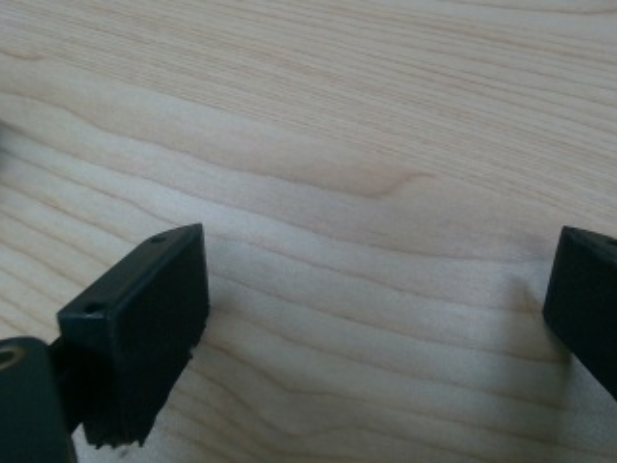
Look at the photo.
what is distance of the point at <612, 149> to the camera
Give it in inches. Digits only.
4.6
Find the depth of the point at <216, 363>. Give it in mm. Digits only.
98
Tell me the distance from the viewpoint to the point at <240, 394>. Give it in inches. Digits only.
3.7
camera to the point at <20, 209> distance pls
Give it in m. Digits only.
0.120
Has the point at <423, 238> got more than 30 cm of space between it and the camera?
No
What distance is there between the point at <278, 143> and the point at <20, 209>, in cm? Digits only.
7.3
